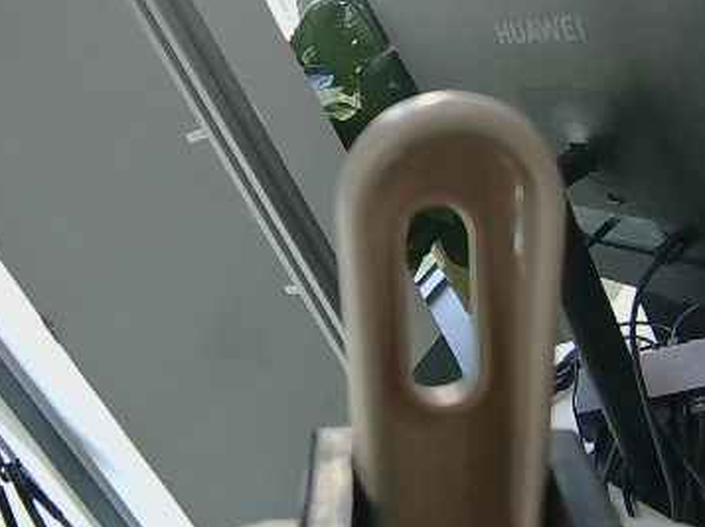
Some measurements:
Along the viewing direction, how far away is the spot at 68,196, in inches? Close to 69.0 inches.
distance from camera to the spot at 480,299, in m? It's roughly 0.129 meters from the lens.
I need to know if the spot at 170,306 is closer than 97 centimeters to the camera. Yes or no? No
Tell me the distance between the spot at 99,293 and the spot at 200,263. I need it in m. Just about 0.230 meters.
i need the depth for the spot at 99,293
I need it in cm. I'd estimate 179.9 centimeters.
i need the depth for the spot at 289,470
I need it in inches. I'd estimate 82.7 inches.
